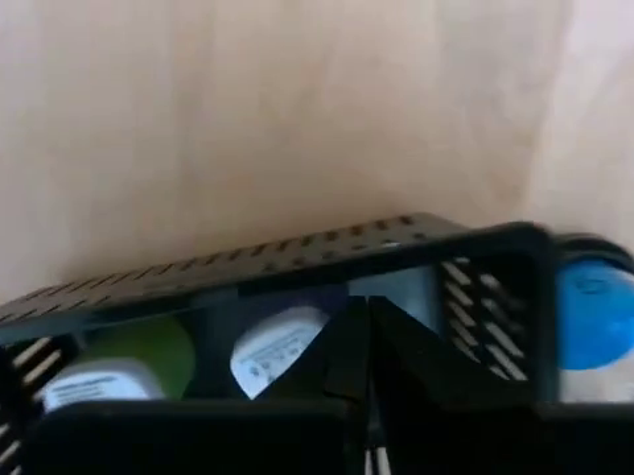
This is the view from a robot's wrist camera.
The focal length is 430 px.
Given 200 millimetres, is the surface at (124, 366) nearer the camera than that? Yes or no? yes
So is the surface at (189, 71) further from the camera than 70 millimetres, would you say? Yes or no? yes
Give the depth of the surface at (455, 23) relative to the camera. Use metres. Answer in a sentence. The surface at (455, 23) has a depth from the camera of 0.112 metres.
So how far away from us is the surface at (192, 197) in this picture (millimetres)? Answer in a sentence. The surface at (192, 197) is at a depth of 132 millimetres.
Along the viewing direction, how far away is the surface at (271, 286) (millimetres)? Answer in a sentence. The camera sees the surface at (271, 286) at a depth of 83 millimetres.
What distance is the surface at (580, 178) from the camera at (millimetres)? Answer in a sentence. The surface at (580, 178) is at a depth of 128 millimetres.
